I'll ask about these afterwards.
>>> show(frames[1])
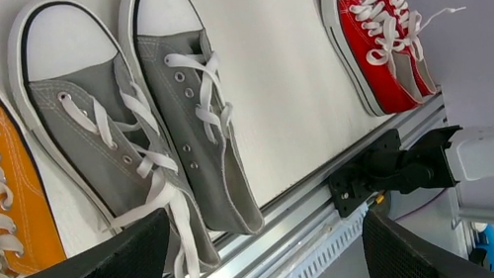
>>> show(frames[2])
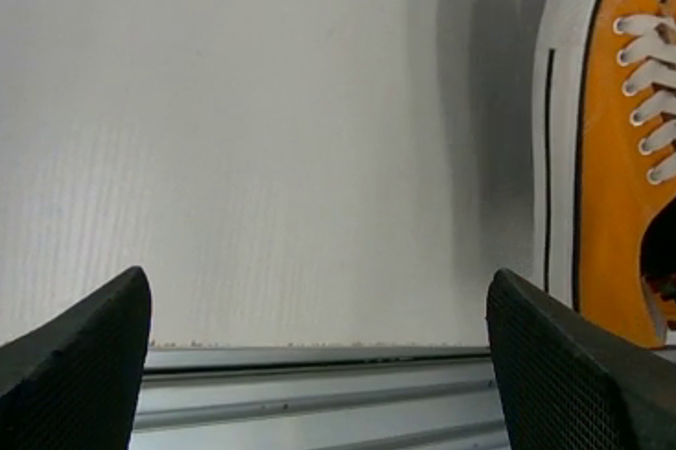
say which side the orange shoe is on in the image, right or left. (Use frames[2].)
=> Right
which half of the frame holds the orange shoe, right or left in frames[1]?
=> Left
